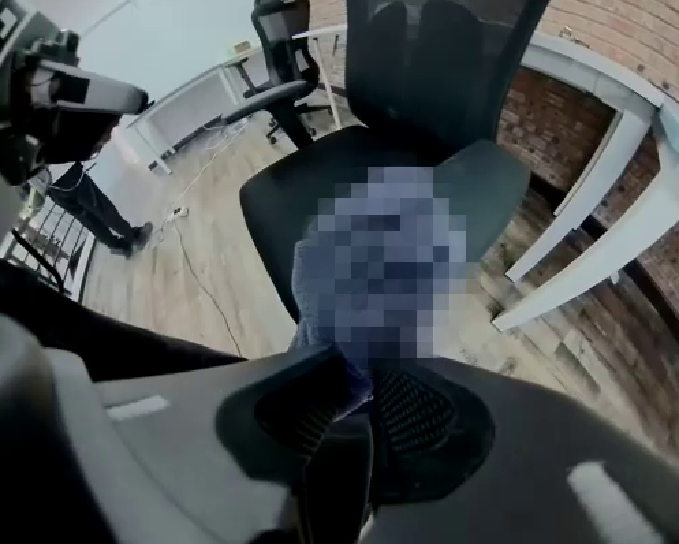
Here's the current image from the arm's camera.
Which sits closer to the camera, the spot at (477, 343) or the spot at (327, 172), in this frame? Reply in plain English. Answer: For the spot at (477, 343) versus the spot at (327, 172), closer to the camera is the spot at (327, 172).
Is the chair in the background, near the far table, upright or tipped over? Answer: Upright
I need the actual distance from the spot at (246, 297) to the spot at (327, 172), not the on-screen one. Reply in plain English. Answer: Between the spot at (246, 297) and the spot at (327, 172), the distance is 0.720 m.
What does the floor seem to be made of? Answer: Wood or wood-look planks
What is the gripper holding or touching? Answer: A bluish-purple cloth
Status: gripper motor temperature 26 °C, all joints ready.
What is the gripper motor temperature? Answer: The gripper motor temperature is 26 °C.
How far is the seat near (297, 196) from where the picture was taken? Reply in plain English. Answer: Relative to the camera, the seat near (297, 196) sits at a depth of 0.462 m.
